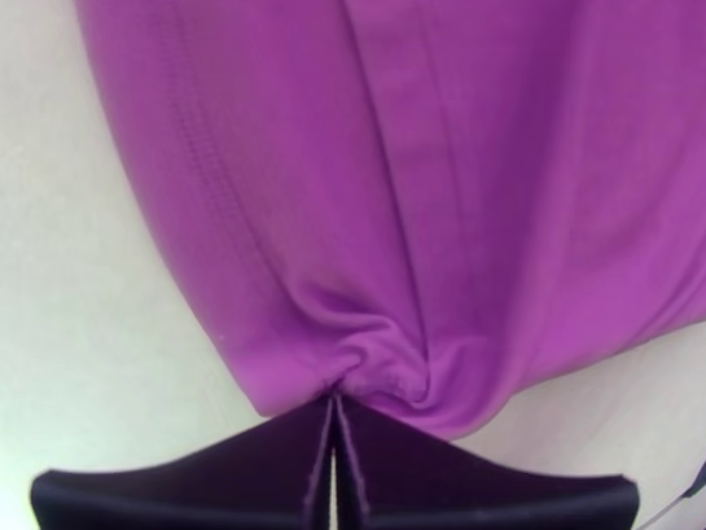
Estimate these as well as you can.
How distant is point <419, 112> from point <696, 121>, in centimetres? 12.3cm
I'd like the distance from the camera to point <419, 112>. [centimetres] 10.8cm
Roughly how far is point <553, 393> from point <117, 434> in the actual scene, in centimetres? 15.5cm
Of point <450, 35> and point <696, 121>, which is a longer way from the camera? point <696, 121>
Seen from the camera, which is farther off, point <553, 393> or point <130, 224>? point <553, 393>
